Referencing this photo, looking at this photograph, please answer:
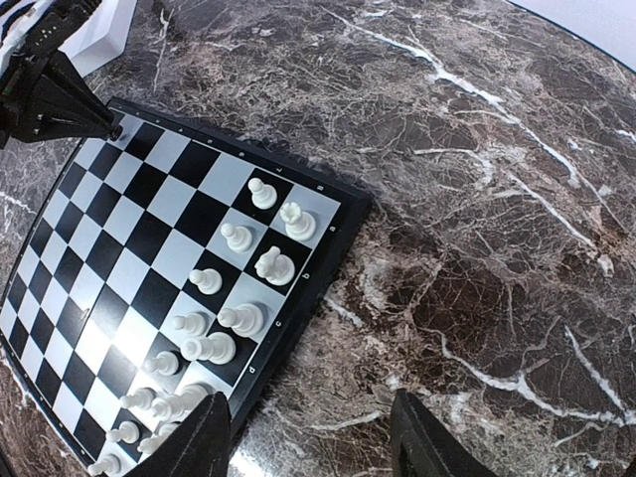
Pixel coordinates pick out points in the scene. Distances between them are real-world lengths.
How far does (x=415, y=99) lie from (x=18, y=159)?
48.2 centimetres

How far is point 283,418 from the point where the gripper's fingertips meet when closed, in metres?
0.11

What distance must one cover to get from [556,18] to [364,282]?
349 mm

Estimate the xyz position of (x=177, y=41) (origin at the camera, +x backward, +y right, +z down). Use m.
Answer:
(-0.316, -0.146, -0.220)

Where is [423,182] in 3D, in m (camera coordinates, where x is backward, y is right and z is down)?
(-0.214, 0.076, -0.037)

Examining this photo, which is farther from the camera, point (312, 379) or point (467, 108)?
point (467, 108)

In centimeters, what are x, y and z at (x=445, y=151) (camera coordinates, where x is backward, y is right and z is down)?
(-21.7, 9.4, -6.0)

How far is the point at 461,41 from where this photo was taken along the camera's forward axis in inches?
9.54

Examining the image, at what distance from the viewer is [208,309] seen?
0.20 m

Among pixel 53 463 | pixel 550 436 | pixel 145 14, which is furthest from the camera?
pixel 145 14

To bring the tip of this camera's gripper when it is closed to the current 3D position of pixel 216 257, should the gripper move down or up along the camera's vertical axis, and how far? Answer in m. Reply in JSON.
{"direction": "up", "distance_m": 0.040}

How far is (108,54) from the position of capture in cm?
32.8

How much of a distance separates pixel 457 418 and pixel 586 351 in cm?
9.7

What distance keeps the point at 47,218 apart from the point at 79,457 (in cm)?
21.7

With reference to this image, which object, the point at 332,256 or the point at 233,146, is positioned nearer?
the point at 332,256

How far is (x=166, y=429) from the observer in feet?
0.57

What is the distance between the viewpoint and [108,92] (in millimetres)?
318

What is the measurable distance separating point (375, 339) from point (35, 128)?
11.74 inches

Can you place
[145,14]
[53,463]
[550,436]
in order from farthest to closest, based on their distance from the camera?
1. [145,14]
2. [53,463]
3. [550,436]

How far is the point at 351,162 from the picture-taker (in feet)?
0.75

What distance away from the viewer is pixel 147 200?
0.23 m

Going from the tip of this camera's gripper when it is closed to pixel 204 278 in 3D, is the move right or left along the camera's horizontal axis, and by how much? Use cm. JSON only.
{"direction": "left", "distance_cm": 6.0}

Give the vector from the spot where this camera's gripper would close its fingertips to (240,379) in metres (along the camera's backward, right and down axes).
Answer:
(-0.091, -0.040, 0.029)

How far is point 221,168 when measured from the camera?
0.23 m

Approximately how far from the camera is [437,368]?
0.590 ft

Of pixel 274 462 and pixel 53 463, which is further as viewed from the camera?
pixel 53 463

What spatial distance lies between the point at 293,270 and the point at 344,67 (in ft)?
0.57
